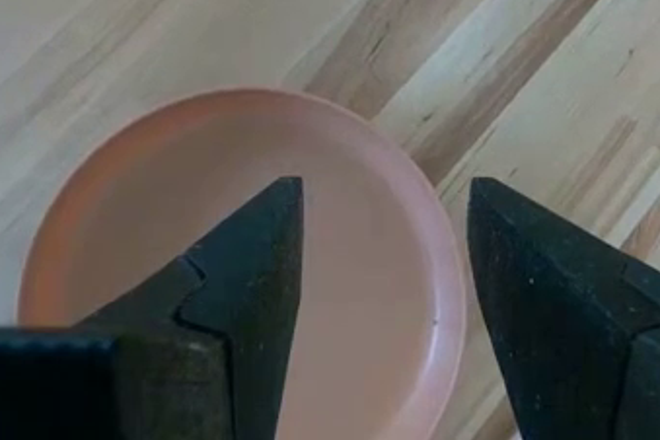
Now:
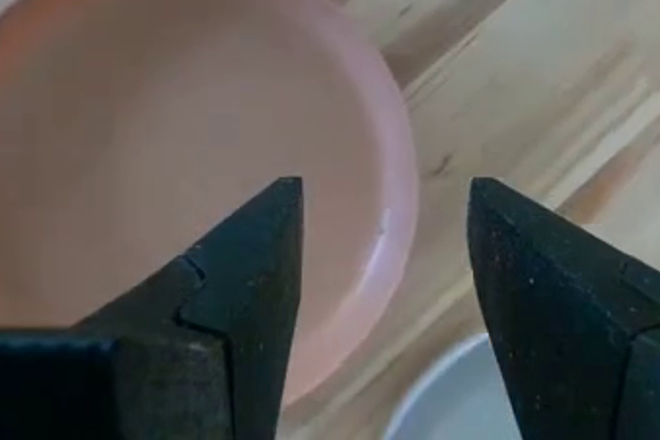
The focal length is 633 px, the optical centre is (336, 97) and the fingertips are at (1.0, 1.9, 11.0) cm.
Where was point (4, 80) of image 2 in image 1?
[87, 222]
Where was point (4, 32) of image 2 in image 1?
[89, 175]
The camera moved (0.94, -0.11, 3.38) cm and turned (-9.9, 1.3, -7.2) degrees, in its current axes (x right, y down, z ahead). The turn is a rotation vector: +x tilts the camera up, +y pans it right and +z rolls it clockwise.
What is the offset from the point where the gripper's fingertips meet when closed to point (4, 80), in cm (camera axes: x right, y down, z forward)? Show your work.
In image 1: (87, 222)
Lens distortion: small
With the camera's turn undone = (87, 222) rotated by (9.9, -1.3, 7.2) degrees = (67, 79)
Disparity in x = 67 − 4 = 63 px
Pixels from centre = 67 − 336 = -269 px
Depth = (focal length × move right − pixels from centre × move ahead) ÷ disparity = (633 × 0.94 − (-269) × 3.38) ÷ 63 = (595.02 − (-909.22)) ÷ 63 = 1504.24 ÷ 63 = 23.9 cm
Right of the camera = (x − centre x) × depth ÷ focal length = (4 − 336) × 23.9 ÷ 633 = -12.5 cm
Down from the camera = (y − centre y) × depth ÷ focal length = (80 − 97) × 23.9 ÷ 633 = -0.6 cm
Offset = (right, down, depth) − fingertips = (-12.5, -0.6, 23.9) − (1.0, 1.9, 11.0) = (-13.5, -2.5, 12.9) cm
Between the fingers? no
